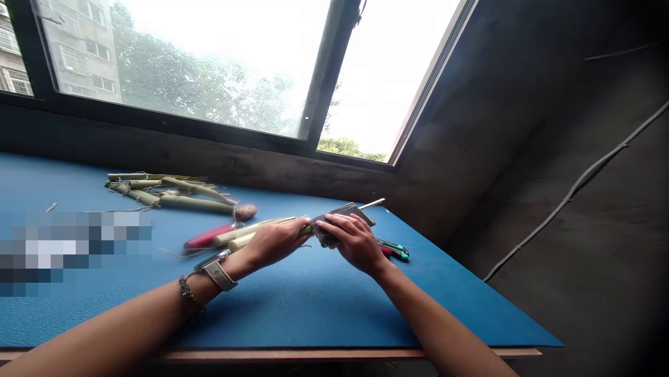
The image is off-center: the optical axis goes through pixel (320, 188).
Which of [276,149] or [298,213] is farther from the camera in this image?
[298,213]

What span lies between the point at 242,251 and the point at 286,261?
113 millimetres

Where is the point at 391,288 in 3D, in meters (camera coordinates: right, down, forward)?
(0.101, 0.189, 0.234)

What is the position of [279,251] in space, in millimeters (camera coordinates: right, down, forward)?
(-61, 124, 242)

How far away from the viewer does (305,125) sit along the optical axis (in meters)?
0.70

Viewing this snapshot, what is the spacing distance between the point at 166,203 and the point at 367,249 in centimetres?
50.3

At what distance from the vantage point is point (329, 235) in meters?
0.27

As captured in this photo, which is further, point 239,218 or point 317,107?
point 317,107

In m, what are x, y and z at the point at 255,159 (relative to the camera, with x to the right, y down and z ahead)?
(-0.282, -0.168, 0.709)

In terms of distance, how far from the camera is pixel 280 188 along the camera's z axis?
2.588 ft

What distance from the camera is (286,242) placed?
0.800ft

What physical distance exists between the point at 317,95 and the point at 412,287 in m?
0.80

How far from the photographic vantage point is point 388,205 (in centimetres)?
85.9

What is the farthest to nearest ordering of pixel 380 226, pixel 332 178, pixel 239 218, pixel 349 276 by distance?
pixel 332 178 > pixel 380 226 > pixel 239 218 > pixel 349 276

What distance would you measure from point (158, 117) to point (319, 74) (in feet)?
2.13

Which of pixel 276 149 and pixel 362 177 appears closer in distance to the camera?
pixel 276 149

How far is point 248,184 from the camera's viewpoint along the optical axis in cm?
75.7

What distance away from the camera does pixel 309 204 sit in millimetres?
844

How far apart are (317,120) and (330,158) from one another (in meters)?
0.21

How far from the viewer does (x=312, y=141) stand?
0.71 meters

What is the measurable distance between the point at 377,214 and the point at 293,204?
1.330 feet

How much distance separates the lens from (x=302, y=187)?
801mm

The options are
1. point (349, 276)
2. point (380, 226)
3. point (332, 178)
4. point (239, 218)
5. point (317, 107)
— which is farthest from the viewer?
point (332, 178)
